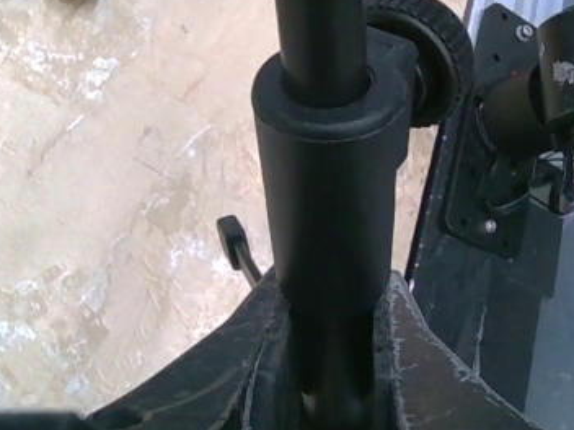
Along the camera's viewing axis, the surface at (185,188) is 0.416 metres out.
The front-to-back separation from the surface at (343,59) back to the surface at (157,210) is 0.329 metres.
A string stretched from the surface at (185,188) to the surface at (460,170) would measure 0.197 metres.
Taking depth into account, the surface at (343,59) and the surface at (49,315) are 0.329 metres apart.
